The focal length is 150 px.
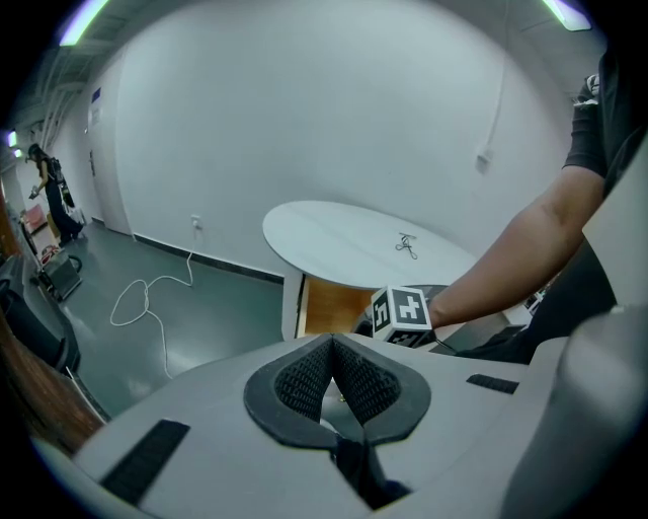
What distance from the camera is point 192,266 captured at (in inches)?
43.85

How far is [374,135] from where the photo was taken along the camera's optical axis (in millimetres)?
617

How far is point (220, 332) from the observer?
2.628 ft

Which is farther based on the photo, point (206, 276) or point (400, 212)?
point (206, 276)

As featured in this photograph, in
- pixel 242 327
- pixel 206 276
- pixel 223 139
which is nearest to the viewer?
pixel 223 139

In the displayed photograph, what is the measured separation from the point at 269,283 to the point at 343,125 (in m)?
1.191

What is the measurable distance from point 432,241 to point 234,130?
122.3 centimetres

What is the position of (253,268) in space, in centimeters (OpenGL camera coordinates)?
(-58.5, -7.4, -115.4)

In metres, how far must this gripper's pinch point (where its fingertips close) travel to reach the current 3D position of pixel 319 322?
0.394

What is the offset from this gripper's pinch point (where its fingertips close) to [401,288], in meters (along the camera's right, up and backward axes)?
(0.103, 0.009, -0.103)

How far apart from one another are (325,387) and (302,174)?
87.0cm

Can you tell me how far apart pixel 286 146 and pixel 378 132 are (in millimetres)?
472

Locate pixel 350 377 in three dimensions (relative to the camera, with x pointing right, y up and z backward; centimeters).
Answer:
(1.5, -7.2, -7.8)

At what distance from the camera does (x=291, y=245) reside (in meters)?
0.366

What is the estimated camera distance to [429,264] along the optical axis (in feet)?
1.550

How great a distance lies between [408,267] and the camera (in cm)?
42.1

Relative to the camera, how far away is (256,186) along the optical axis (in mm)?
802

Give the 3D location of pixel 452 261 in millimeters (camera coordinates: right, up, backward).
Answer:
(543, -9, -555)

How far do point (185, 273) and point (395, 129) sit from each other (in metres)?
1.786

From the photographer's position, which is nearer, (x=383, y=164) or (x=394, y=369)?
(x=394, y=369)

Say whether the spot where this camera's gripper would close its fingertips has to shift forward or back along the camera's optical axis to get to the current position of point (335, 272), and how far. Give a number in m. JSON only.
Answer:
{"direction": "forward", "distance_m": 0.218}

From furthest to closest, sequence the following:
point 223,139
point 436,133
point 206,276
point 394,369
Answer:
point 206,276 → point 223,139 → point 436,133 → point 394,369

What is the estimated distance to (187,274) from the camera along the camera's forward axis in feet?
3.400

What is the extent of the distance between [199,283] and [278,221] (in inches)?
42.70

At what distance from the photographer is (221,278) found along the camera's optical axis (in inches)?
44.08

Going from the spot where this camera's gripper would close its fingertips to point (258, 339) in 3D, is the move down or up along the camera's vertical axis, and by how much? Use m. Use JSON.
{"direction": "down", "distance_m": 0.456}

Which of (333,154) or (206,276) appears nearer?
(333,154)
